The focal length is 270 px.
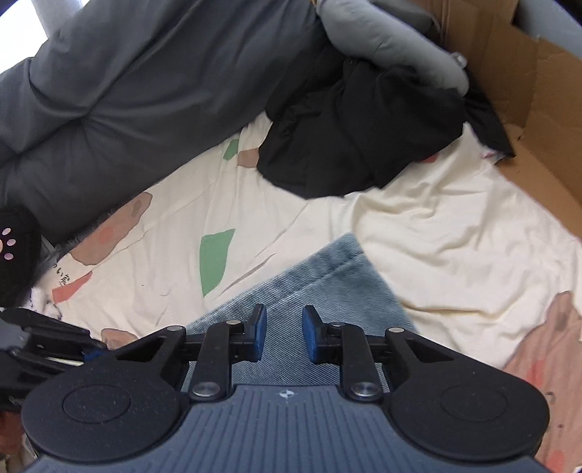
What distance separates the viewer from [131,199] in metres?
0.434

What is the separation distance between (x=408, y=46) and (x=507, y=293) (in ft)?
1.013

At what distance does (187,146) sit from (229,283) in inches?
11.08

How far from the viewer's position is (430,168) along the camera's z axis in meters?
0.273

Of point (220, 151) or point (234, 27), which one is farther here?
point (220, 151)

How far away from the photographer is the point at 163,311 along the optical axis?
0.277 m

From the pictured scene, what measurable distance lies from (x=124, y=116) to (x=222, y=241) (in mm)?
291

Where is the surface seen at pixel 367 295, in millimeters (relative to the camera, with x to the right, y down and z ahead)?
(45, 28, 153)

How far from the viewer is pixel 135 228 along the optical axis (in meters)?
0.380

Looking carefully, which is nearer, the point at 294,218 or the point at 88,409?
the point at 88,409

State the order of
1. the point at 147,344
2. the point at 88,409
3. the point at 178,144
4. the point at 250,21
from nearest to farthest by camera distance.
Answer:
the point at 88,409
the point at 147,344
the point at 250,21
the point at 178,144

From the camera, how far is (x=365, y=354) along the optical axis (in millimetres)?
73

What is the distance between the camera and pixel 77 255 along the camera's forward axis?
0.384m

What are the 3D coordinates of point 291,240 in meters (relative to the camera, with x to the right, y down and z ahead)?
(0.001, -0.008, 0.281)

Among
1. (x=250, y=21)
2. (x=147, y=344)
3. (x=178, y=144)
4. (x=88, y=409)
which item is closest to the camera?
(x=88, y=409)

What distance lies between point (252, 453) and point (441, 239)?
0.269m

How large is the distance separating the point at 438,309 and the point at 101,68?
0.564 metres

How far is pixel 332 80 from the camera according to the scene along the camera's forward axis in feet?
1.092

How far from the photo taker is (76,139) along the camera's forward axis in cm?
33.6

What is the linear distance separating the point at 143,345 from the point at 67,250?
1.702 feet

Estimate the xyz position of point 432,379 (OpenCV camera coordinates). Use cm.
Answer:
(3.6, 3.3, 5.5)

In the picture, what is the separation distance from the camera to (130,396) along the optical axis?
0.046m

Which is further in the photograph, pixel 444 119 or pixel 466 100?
pixel 466 100
